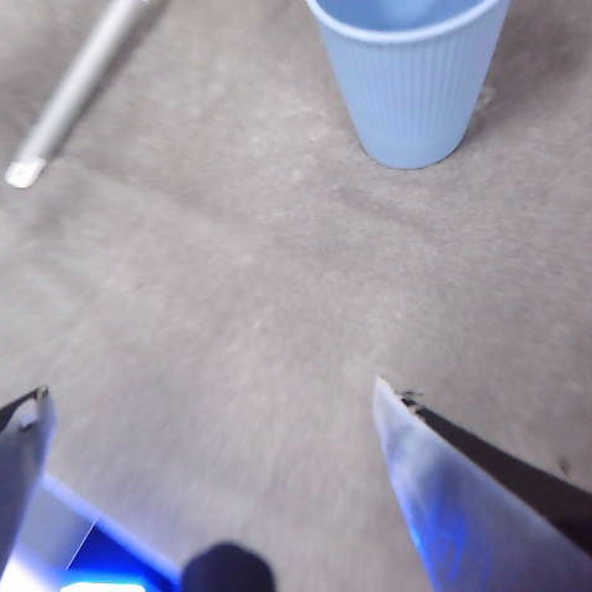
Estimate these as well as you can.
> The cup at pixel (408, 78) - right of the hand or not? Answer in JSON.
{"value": true}
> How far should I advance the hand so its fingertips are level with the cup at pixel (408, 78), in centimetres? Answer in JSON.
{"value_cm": 12.3}
